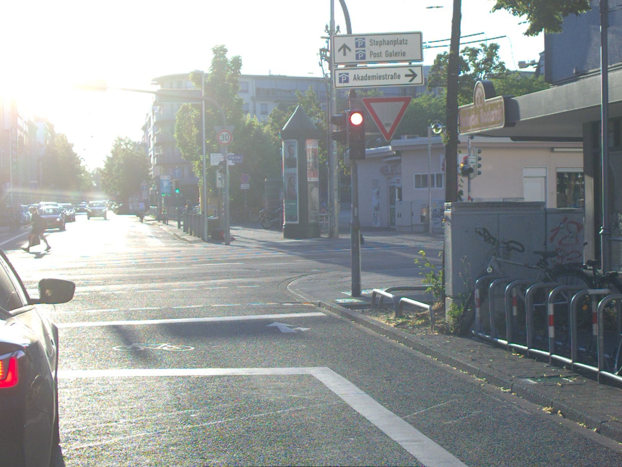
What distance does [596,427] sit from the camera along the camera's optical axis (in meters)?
9.40

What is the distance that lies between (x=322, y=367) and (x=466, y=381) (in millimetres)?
1583

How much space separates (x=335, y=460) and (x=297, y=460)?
0.76ft

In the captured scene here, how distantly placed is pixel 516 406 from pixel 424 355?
3.58m

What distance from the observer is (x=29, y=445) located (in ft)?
15.9

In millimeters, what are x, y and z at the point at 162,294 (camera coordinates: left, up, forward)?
(2617, -1068, 23431)

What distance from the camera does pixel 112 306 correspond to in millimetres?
20724

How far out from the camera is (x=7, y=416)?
4808 mm

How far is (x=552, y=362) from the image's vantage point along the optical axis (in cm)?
1255

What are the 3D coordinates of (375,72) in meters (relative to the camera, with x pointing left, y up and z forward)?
(-1.07, 2.64, 22.02)

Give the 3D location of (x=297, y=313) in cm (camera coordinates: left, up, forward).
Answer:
(20, -116, 1936)

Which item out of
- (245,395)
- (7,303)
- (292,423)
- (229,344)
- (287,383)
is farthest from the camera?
(229,344)

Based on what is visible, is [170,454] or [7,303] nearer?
[7,303]

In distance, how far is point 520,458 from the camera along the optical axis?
27.1 ft

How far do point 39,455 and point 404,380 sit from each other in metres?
7.24

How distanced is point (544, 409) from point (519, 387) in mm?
773

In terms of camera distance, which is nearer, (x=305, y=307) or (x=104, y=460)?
(x=104, y=460)

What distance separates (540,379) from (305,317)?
752cm

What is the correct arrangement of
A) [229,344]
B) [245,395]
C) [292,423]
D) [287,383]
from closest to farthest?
[292,423] < [245,395] < [287,383] < [229,344]

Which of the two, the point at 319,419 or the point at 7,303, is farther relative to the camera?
the point at 319,419

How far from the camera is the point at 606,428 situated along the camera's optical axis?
921 centimetres

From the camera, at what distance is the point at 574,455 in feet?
27.9

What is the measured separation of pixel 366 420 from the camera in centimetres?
970
